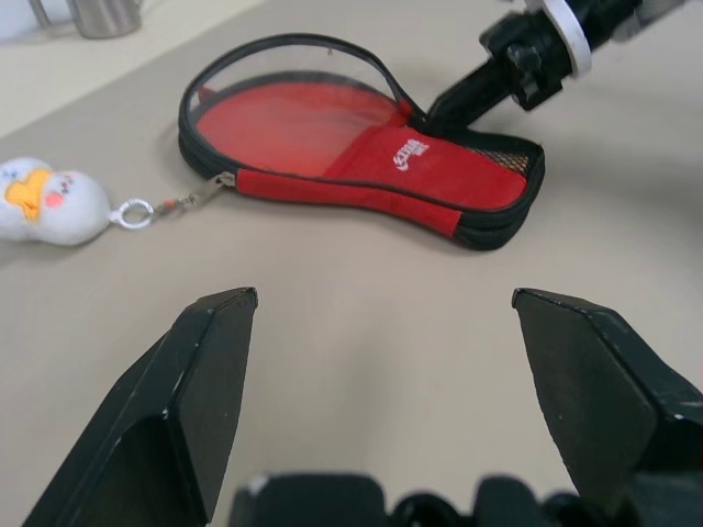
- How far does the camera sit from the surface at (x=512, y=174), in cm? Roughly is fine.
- 28 centimetres
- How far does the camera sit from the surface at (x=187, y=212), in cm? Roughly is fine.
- 29 centimetres
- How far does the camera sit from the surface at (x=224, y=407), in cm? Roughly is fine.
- 8 centimetres
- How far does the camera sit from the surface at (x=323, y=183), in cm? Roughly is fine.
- 28 centimetres
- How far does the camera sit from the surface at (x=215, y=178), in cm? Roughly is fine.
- 29 centimetres
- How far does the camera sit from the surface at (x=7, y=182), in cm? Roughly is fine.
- 24 centimetres
